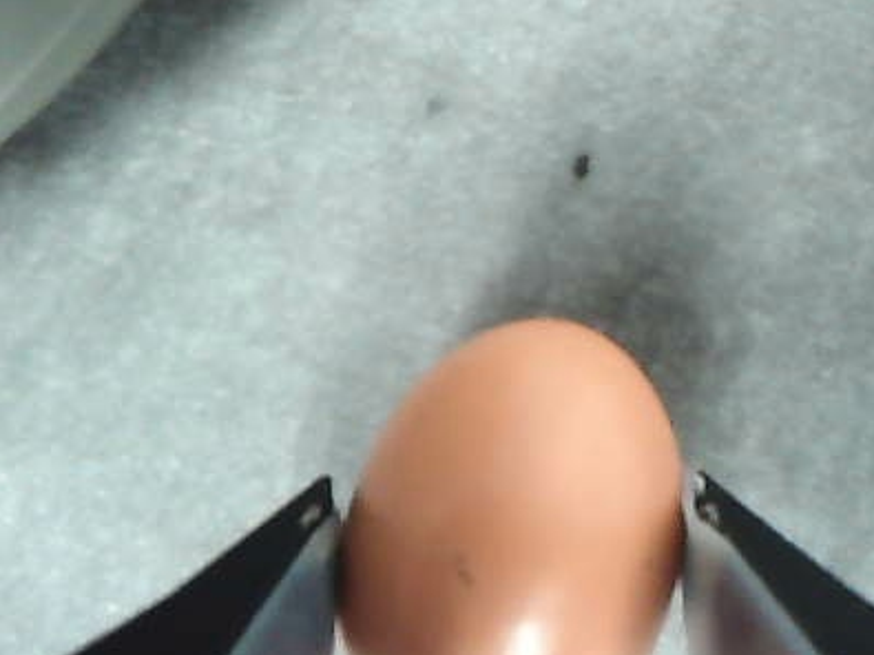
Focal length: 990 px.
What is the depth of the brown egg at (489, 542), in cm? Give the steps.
Real span ≈ 3.8 cm
Edge pixels: (356, 494), (664, 606)
Span in the image = √((664 − 356)² + (606 − 494)²) = 328 px
Depth = focal length × real span / span in the image = 990 × 3.8 / 328 = 11.5 cm
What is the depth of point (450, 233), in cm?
15.3
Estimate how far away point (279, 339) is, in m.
0.157
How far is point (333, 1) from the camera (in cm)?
15.4
